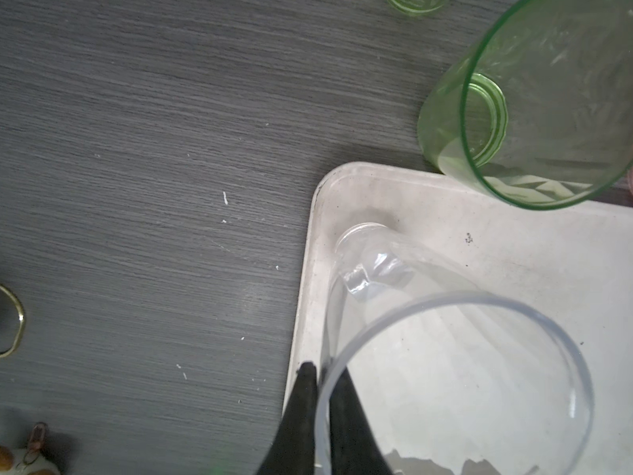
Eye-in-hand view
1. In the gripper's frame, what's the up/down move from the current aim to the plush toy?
212 mm down.
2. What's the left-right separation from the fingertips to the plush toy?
278 mm to the left.
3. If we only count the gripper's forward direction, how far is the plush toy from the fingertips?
Approximately 71 mm.
